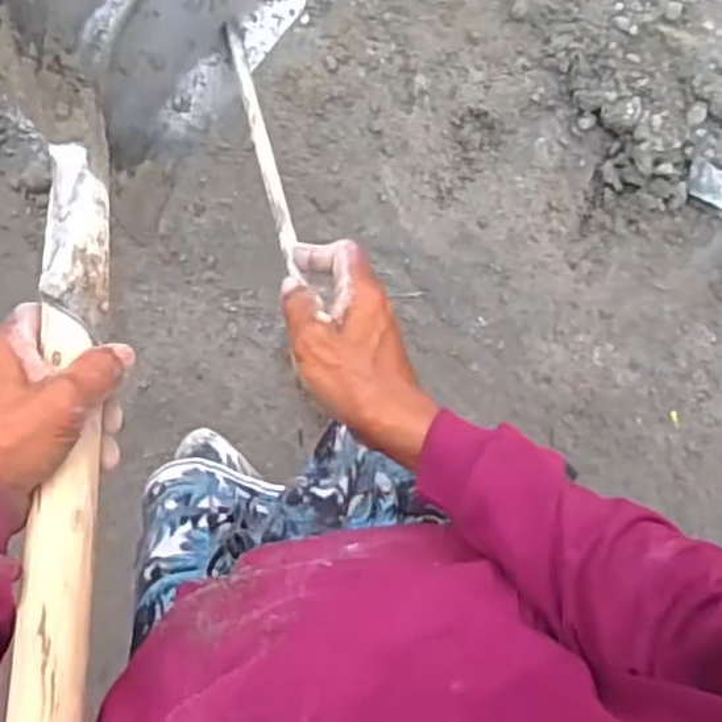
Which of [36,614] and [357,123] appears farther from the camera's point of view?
[357,123]

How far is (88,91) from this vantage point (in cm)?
50.0

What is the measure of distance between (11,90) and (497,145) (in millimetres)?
990

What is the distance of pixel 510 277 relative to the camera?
1333mm

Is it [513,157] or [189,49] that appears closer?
[189,49]

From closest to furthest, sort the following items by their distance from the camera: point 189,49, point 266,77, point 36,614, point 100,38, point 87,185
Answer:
point 36,614, point 87,185, point 100,38, point 189,49, point 266,77

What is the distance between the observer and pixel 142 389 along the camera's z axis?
1.322m

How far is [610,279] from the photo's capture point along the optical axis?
4.396 ft

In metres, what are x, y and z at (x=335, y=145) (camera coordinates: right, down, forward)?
(-0.044, -0.365, 1.281)

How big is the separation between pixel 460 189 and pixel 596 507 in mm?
998

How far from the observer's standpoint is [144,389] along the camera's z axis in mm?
1320

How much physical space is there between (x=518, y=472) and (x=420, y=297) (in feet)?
3.026

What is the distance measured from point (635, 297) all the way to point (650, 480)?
330 millimetres

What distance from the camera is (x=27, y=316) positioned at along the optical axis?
428 millimetres

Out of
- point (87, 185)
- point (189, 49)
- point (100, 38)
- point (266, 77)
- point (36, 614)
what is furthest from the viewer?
point (266, 77)

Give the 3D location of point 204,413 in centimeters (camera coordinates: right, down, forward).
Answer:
(-27.5, 9.2, 133.3)

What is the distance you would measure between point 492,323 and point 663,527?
37.77 inches

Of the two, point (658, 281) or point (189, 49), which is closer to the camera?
point (189, 49)

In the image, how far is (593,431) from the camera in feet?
4.436

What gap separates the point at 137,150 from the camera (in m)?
0.597

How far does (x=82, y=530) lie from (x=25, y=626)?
2.02 inches

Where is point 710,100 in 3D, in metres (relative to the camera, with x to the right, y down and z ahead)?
(0.594, -0.442, 1.283)

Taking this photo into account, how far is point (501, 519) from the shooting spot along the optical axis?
397mm
